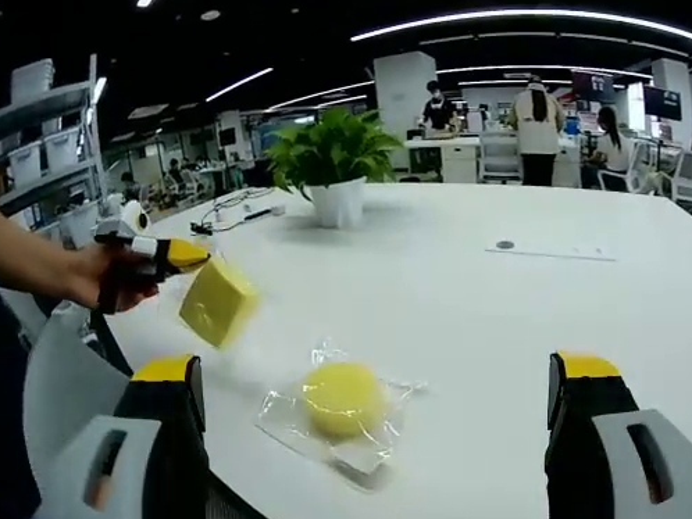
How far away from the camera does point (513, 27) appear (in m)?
3.015

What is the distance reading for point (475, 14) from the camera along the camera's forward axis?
249.0cm

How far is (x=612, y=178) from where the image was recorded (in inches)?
67.06

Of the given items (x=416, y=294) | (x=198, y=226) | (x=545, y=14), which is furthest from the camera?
(x=545, y=14)

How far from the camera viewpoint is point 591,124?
6.719 feet

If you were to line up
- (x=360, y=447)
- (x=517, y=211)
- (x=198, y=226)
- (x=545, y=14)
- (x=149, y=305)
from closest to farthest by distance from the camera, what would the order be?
(x=360, y=447), (x=149, y=305), (x=517, y=211), (x=198, y=226), (x=545, y=14)

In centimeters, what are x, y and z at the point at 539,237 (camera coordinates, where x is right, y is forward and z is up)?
(42.7, 54.5, 3.9)

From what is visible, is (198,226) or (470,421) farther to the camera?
(198,226)

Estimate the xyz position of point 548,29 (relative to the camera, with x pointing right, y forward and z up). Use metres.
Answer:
(3.230, 2.765, 3.710)

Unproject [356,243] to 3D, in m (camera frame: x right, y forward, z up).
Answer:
(0.024, 0.691, 0.038)

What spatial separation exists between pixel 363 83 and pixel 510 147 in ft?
12.690

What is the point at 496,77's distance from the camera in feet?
15.649

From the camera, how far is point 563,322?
0.312m

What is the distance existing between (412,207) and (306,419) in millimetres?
731

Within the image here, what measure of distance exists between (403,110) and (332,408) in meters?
5.967

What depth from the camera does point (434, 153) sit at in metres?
3.442

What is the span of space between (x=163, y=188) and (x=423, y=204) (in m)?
6.337

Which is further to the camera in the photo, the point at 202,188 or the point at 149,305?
the point at 202,188

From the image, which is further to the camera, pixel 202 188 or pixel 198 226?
pixel 202 188

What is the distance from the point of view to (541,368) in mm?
263

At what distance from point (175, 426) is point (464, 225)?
0.722m

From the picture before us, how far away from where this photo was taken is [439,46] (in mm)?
4522

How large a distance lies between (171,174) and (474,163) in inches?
230.88
